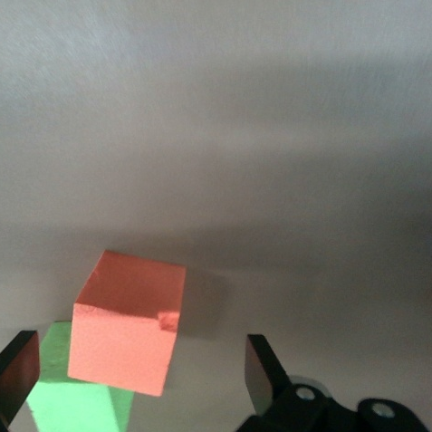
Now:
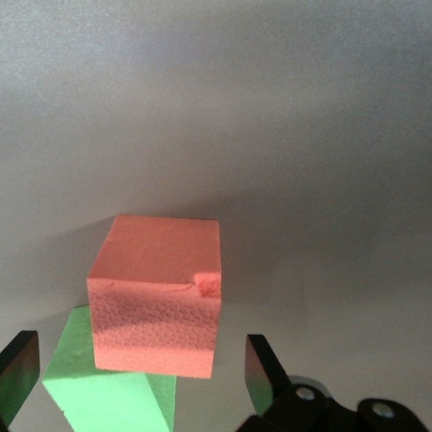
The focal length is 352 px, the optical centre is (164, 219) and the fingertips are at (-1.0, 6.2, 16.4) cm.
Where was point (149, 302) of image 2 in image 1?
[119, 328]
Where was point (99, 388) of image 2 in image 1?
[66, 395]
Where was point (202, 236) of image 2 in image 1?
[170, 279]
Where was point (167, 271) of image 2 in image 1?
[137, 305]
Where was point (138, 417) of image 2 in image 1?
[95, 424]
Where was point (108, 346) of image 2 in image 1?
[81, 359]
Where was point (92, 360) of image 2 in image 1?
[66, 369]
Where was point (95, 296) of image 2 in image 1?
[78, 318]
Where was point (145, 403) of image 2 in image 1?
[103, 412]
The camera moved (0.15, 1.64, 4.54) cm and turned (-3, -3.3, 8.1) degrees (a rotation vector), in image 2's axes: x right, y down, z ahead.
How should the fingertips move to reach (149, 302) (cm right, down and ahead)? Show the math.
Same point in image 1: (119, 328)
Lens distortion: small
With the camera's turn undone = (119, 328) rotated by (3, 3.3, -8.1) degrees = (154, 311)
Disparity in y = 311 - 302 = 9 px, too small to triangulate
Depth by eye: about 15.7 cm
Right of the camera = (x - centre x) * depth / focal length = (149 - 164) * 15.7 / 352 = -0.7 cm
Down from the camera = (y - centre y) * depth / focal length = (302 - 219) * 15.7 / 352 = 3.7 cm
From the fingertips = (right, down, depth) - fingertips = (-0.7, 3.7, 15.7) - (-1.0, 6.2, 16.4) = (0.3, -2.5, -0.7) cm
If I closed now, would that point be between the fingertips? no
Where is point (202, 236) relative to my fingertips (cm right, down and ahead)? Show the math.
Same point in image 1: (170, 279)
Lens distortion: small
With the camera's turn undone = (170, 279) rotated by (3, 3.3, -8.1) degrees = (197, 258)
Disparity in y = 258 - 236 = 22 px
Pixels from centre = 258 - 219 = 39 px
Depth = (focal length * move down - pixels from centre * move ahead) / disparity = (352 * 1.64 - 39 * 4.54) / 22 = (577.28 - 177.06) / 22 = 400.22 / 22 = 18.2 cm
Right of the camera = (x - centre x) * depth / focal length = (202 - 164) * 18.2 / 352 = 2.0 cm
Down from the camera = (y - centre y) * depth / focal length = (236 - 219) * 18.2 / 352 = 0.9 cm
From the fingertips = (right, down, depth) - fingertips = (2.0, 0.9, 18.2) - (-1.0, 6.2, 16.4) = (3.0, -5.3, 1.8) cm
If I closed now, would that point be between the fingertips? no
